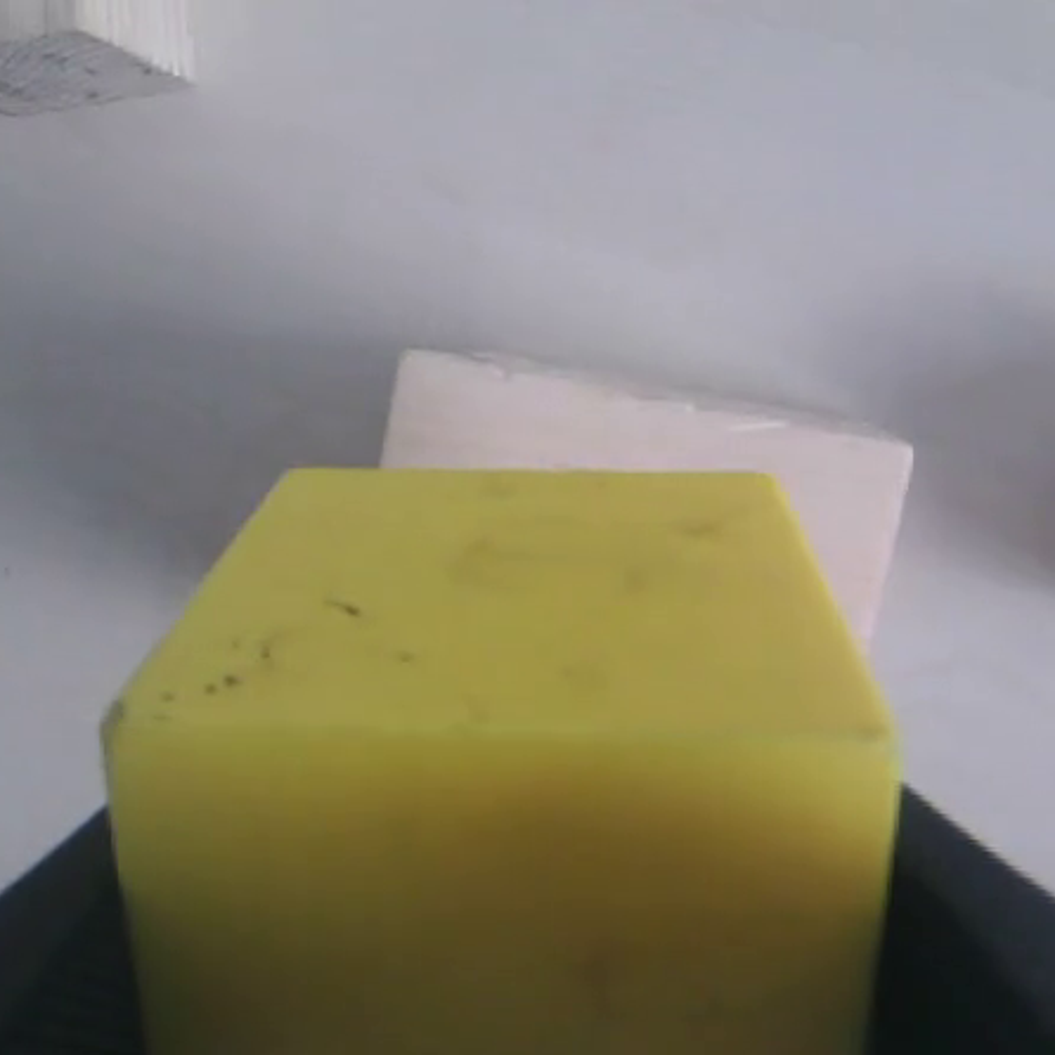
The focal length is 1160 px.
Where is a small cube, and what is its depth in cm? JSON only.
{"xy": [15, 57], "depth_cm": 24.5}
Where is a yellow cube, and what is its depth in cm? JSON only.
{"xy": [505, 767], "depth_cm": 8.0}
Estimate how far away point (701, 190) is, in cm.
25.3
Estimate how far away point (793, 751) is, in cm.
7.9
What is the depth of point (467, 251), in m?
0.266
